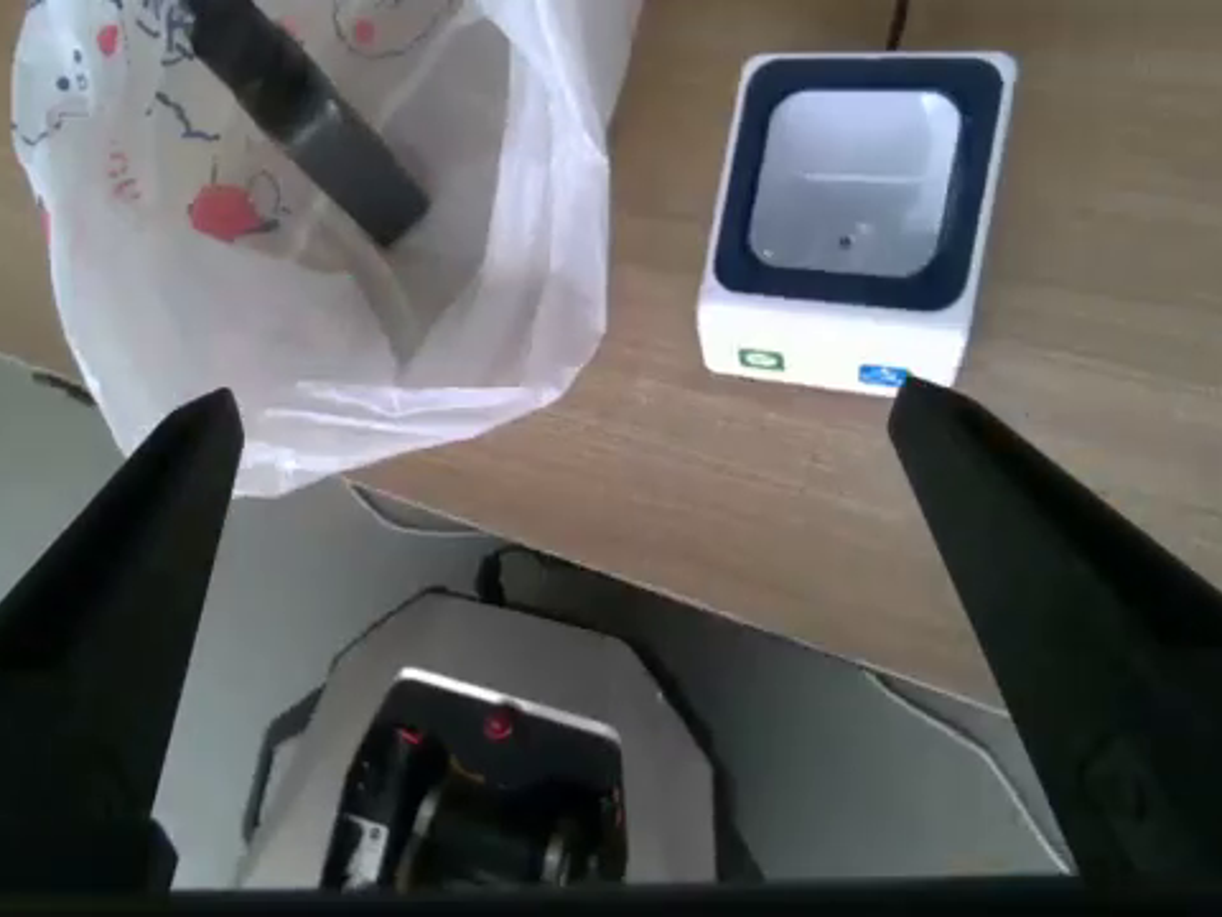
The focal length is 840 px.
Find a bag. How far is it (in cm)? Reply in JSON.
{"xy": [322, 306], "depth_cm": 41.3}
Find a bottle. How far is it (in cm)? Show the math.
Pixel: (311, 115)
Edges: (270, 138), (331, 84)
Size in the image = sqrt((331 - 270)**2 + (138 - 84)**2) = 81 px
Actual size ~ 3.5 cm
Depth = focal length * actual size / size in the image = 840 * 3.5 / 81 = 36.3 cm
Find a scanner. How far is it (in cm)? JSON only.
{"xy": [856, 217], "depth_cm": 29.5}
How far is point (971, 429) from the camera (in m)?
0.103
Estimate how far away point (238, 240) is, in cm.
45.7
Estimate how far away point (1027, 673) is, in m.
0.092
